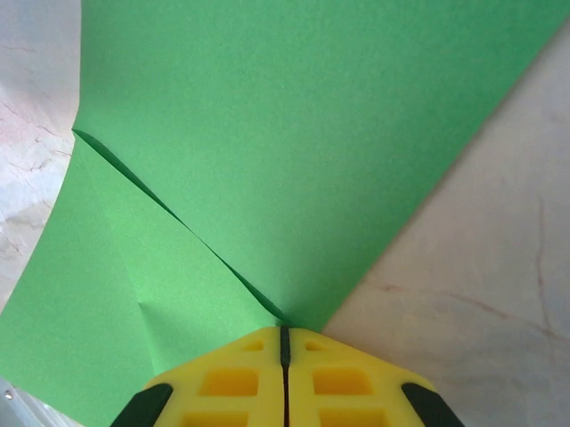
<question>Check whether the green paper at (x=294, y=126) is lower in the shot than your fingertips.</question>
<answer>no</answer>
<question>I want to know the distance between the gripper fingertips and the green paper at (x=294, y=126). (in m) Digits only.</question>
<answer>0.057</answer>
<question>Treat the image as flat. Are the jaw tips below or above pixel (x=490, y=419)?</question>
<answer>above</answer>
